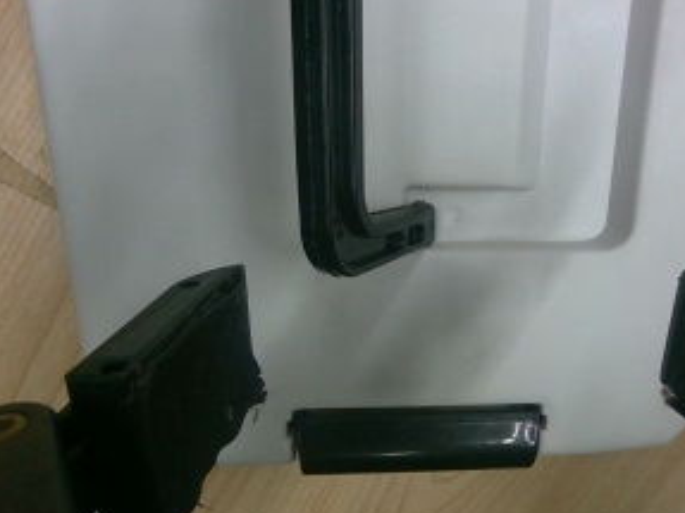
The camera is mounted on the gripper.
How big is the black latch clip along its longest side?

Roughly 6.9 cm.

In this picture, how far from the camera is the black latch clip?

14.3 cm from the camera.

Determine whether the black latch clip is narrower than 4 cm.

yep

